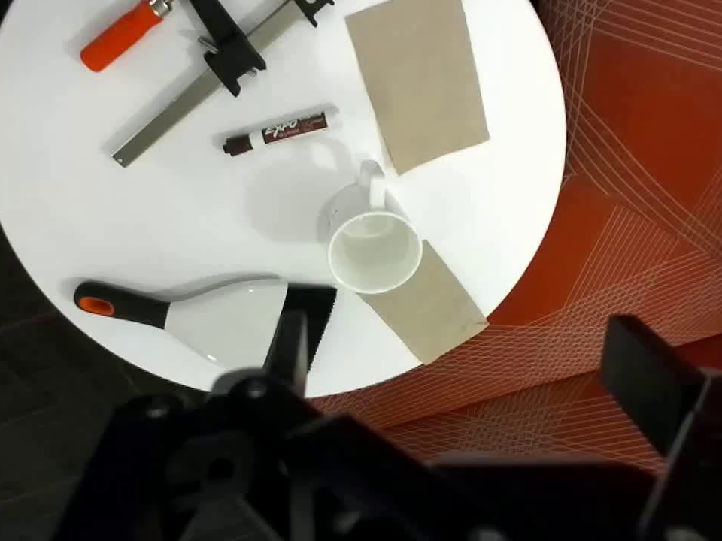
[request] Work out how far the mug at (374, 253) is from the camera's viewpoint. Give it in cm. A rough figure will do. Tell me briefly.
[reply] The camera is separated from the mug at (374, 253) by 62 cm.
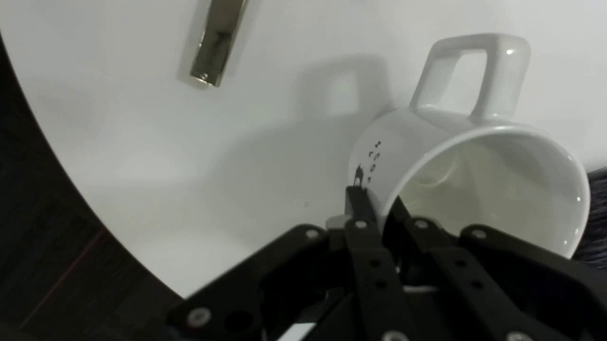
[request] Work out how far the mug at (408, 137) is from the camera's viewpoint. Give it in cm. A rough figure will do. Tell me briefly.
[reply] The camera is separated from the mug at (408, 137) by 16 cm.
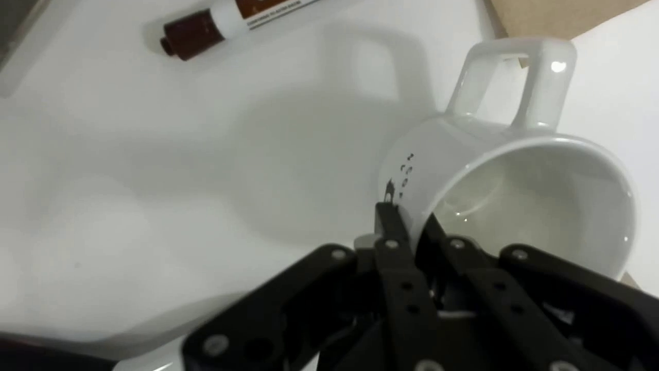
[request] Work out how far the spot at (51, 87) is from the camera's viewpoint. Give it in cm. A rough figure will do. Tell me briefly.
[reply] The camera is separated from the spot at (51, 87) by 19 cm.
